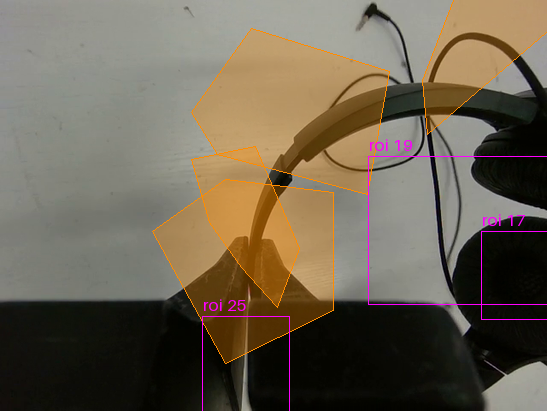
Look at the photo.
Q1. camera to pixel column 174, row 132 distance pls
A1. approx. 11.0 in

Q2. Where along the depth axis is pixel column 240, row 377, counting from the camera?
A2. approx. 4.1 in

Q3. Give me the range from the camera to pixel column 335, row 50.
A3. approx. 12.1 in

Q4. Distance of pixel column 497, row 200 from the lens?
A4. approx. 14.0 in

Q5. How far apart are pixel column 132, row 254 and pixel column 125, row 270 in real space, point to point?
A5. approx. 0.5 in

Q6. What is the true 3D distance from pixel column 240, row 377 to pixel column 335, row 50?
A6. approx. 11.5 in

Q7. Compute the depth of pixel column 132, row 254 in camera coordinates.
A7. approx. 10.8 in

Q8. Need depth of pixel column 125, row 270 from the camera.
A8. approx. 10.8 in

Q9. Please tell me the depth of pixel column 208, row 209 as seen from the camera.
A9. approx. 11.3 in

